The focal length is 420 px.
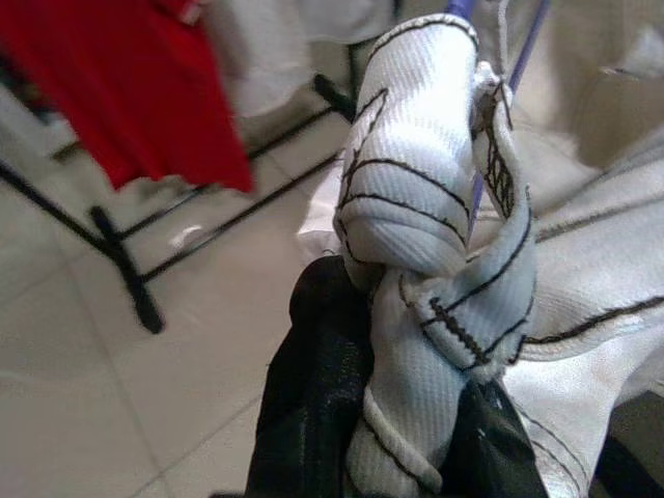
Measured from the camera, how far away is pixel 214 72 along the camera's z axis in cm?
60.1

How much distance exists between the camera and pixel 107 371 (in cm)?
87.6

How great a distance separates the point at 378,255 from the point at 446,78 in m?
0.031

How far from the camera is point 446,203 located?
61mm

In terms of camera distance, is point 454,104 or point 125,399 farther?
point 125,399

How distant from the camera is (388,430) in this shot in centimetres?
5.7

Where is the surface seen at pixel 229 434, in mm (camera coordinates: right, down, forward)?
(-206, 350, 794)

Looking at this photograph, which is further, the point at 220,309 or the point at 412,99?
the point at 220,309

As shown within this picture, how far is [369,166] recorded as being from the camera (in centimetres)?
6.1

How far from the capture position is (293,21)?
65.6cm

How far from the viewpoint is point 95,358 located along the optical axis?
89.0 cm

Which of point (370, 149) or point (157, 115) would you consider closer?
point (370, 149)

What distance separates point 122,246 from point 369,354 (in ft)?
3.433

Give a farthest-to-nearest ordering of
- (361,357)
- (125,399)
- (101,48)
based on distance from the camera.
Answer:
(125,399) → (101,48) → (361,357)

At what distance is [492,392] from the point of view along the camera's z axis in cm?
6.1

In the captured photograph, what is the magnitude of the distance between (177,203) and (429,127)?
1.027 metres

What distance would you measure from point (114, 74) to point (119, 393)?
61.4cm

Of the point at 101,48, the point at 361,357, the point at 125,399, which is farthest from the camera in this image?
the point at 125,399

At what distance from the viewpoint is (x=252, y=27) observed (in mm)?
650

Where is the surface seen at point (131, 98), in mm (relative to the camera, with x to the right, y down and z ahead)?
(-338, -249, 680)

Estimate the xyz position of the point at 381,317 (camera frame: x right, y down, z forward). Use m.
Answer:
(0.006, 0.010, 0.060)

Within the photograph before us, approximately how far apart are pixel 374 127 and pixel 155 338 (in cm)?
93.5

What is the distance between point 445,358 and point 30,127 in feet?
4.181
